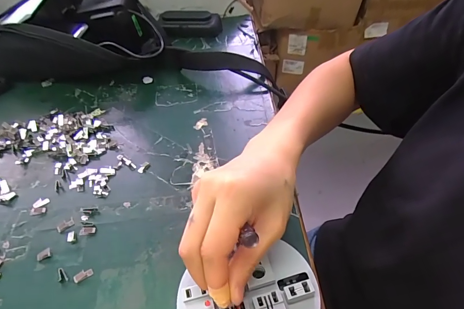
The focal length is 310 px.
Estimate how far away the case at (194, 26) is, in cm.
51.8
